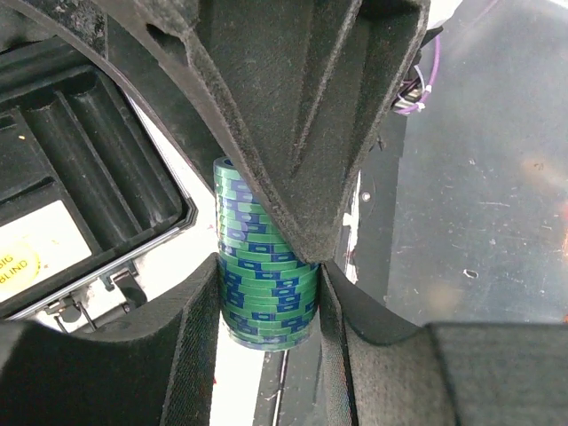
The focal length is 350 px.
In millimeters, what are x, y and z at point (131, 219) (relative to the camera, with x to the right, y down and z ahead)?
(-165, 3, 369)

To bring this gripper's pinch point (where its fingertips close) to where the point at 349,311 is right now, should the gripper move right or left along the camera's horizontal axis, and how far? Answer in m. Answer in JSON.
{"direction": "right", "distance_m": 0.023}

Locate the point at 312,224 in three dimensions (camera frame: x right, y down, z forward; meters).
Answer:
(0.008, 0.002, 0.108)

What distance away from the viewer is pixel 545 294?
0.544 meters

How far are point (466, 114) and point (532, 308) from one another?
0.321 meters

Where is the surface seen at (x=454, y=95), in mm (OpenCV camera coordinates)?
(267, -194, 549)

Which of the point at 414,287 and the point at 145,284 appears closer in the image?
the point at 145,284

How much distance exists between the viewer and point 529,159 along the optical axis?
575 mm

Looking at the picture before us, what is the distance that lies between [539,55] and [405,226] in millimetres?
434

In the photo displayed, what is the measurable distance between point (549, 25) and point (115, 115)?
758 mm

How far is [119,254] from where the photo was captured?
351 mm

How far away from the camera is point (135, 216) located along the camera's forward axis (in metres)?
0.375

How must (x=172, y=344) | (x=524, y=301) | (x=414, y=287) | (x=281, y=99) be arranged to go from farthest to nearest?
(x=524, y=301) → (x=414, y=287) → (x=281, y=99) → (x=172, y=344)

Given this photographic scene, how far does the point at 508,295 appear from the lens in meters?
0.524

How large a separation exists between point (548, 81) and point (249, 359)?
760 millimetres

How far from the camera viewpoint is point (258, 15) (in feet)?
0.255

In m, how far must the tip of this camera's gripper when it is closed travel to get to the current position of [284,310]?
0.062

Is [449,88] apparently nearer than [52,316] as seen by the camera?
No

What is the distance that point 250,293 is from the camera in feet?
0.328

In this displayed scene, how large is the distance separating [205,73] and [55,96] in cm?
39.3

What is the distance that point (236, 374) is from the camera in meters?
0.068

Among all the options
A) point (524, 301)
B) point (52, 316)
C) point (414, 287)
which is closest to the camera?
point (52, 316)

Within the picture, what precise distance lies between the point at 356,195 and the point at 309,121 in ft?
1.300

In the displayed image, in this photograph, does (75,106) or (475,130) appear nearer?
(75,106)

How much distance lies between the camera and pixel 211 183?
13.2 cm

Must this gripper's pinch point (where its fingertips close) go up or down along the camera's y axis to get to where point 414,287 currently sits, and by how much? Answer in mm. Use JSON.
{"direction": "down", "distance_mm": 78}

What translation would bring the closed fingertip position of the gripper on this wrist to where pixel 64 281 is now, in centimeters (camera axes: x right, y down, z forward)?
(-20.9, 4.4, 18.4)
